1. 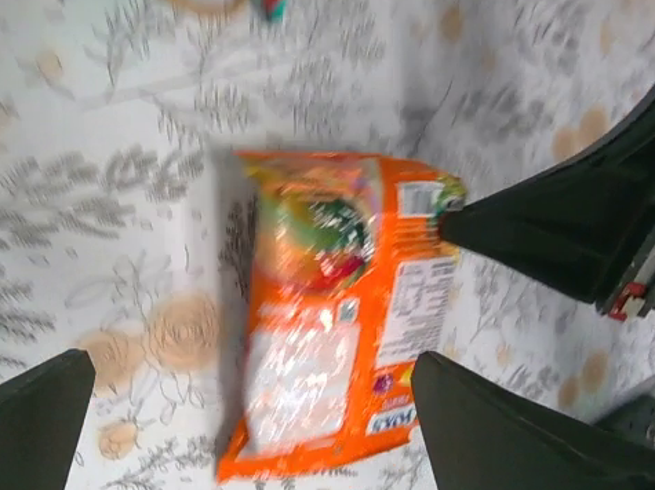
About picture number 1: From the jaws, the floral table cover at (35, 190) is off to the left as seen in the photo.
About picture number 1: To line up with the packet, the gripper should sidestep right.
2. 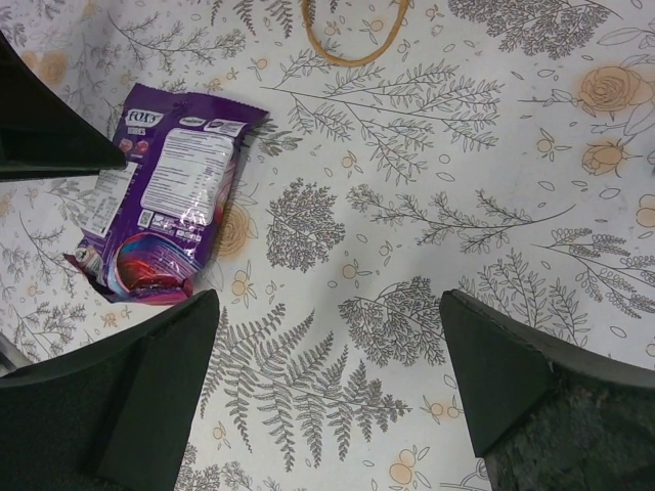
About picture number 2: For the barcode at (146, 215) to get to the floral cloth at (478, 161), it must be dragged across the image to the right.
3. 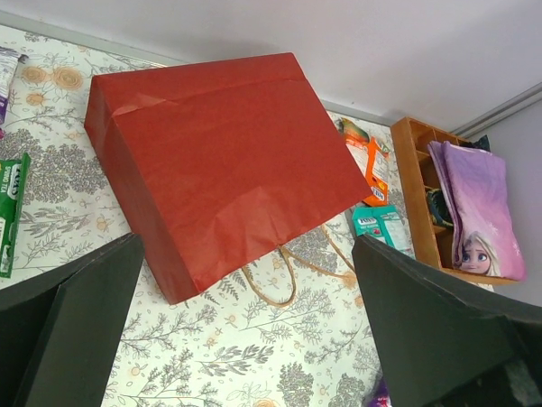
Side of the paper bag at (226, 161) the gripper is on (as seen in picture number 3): right
